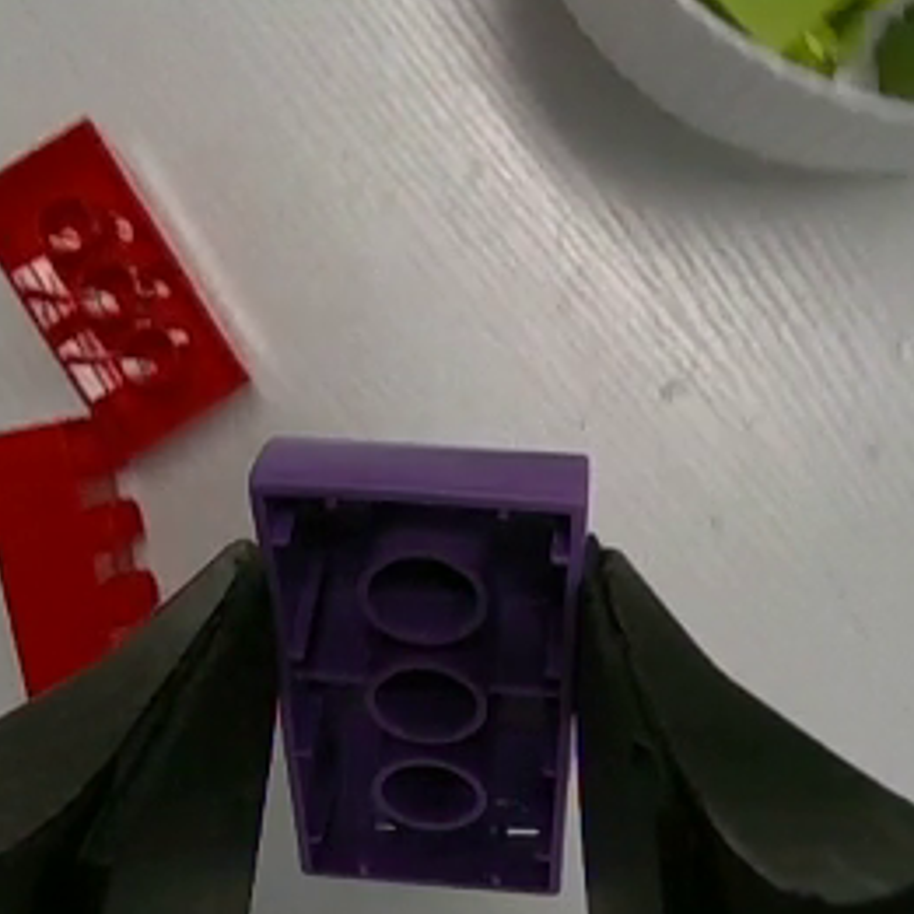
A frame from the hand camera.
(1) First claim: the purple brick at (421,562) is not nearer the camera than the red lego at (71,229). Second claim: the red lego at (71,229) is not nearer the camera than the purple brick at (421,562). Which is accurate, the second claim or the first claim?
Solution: the second claim
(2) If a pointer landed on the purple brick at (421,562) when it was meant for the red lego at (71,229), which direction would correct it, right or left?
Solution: left
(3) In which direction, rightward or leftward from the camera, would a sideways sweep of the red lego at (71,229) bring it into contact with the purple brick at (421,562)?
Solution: rightward
